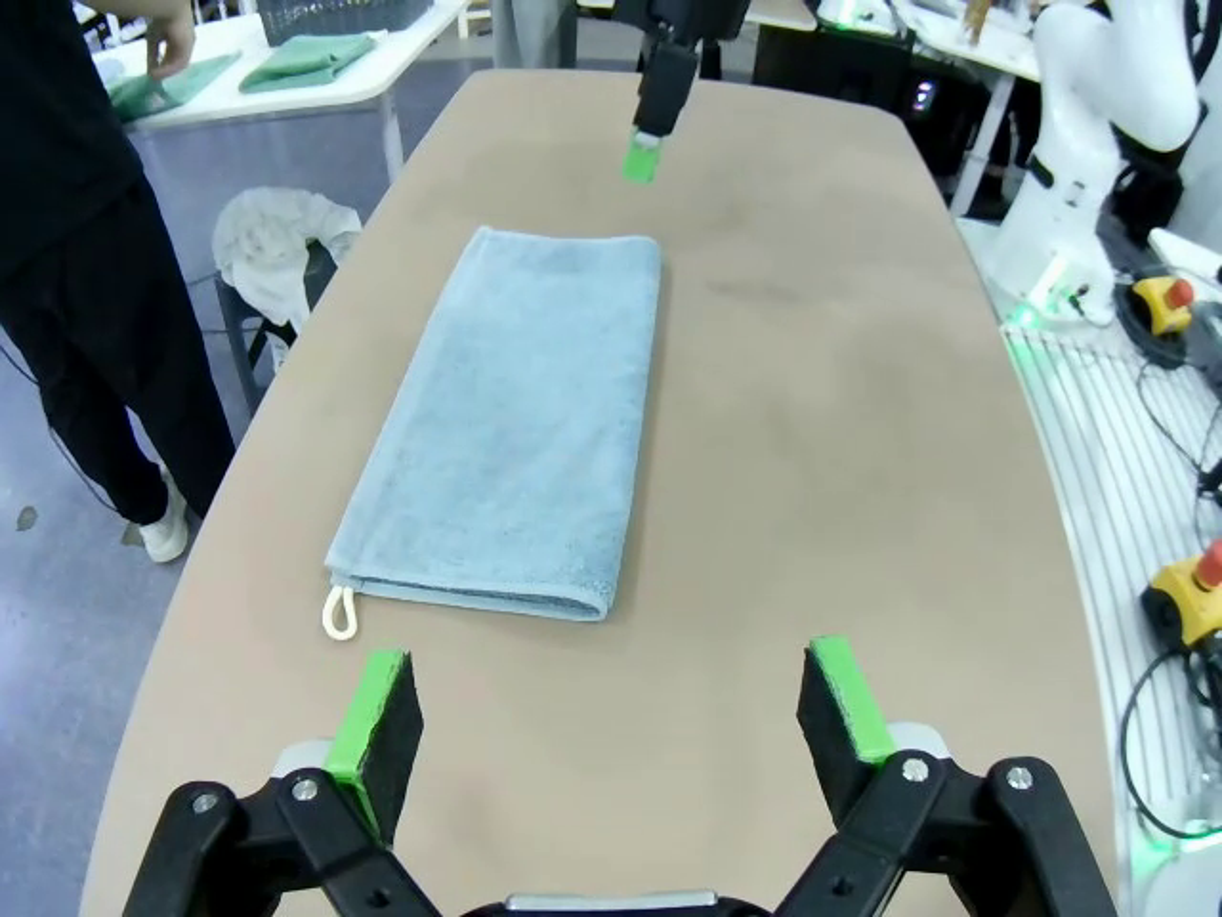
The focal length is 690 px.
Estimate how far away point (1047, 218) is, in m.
0.707
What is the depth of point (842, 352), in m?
0.525
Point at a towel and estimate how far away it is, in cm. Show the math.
Location: (508, 447)
Opposite edges: (384, 424), (639, 458)
Size in pixels = √((639 - 384)² + (458 - 424)²) = 257 px
Actual size ≈ 17.8 cm
Distance = focal length · actual size / size in pixels = 690 · 17.8 / 257 = 47.8 cm
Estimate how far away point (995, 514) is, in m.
0.435
